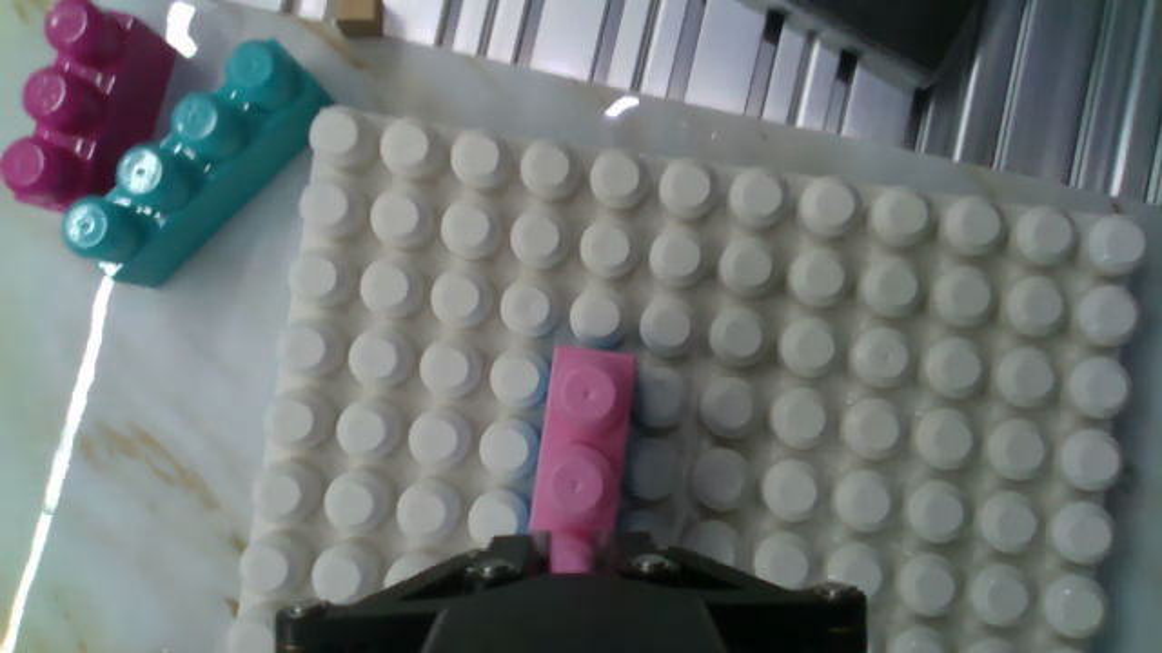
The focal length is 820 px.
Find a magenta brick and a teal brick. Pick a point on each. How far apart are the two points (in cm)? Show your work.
Magenta brick: pixel (82, 95), depth ≈ 36.3 cm
Teal brick: pixel (191, 164), depth ≈ 36.9 cm
Difference across the image ≈ 5.4 cm
Depth difference = 36.9 − 36.3 = 0.6 cm
Total distance = √(difference across the image² + depth difference²) = √(5.4² + 0.6²) = 5.4 cm
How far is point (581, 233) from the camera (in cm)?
37.5
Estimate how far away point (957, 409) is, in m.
0.366
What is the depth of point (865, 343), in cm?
36.5
